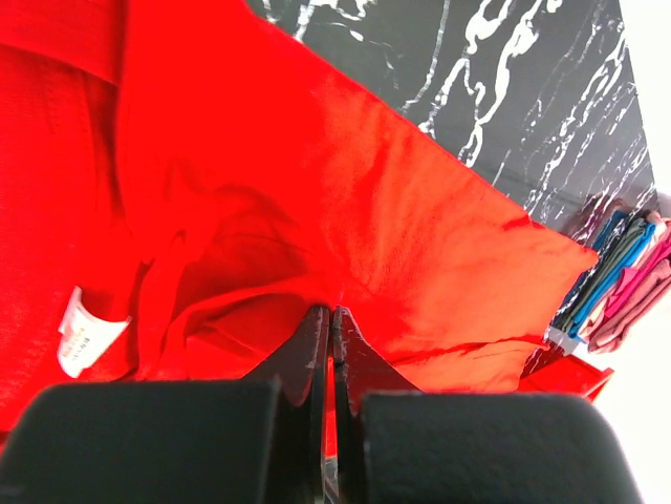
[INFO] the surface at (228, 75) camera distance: 0.14 m
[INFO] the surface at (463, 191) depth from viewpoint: 0.27 m
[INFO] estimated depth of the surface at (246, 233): 0.18 m
